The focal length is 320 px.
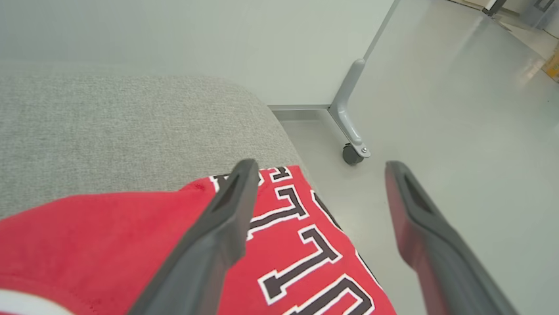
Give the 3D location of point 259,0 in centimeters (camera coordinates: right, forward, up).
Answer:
(-3.8, 61.4, 30.2)

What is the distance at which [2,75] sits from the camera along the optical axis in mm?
294

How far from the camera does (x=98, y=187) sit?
241 mm

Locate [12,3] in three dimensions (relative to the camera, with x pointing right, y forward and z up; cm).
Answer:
(-38.5, 47.6, 22.2)

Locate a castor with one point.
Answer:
[353,154]

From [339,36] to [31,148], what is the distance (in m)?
0.67

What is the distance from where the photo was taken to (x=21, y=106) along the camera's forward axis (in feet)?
0.89

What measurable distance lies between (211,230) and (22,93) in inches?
11.43

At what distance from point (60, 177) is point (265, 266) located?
15.9 centimetres

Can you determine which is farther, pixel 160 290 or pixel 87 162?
pixel 87 162

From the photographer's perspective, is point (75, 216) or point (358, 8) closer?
point (75, 216)

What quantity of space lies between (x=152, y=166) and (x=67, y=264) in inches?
4.99

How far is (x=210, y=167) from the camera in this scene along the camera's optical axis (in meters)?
0.29

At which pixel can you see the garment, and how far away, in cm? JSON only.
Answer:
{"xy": [87, 249], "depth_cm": 15.7}

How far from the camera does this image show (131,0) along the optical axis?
1.746 ft

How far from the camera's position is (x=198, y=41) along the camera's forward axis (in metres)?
0.63

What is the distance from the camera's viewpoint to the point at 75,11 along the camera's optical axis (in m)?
0.51

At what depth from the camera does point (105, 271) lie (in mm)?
154

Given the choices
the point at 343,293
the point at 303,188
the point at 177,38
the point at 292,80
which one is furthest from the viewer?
the point at 292,80
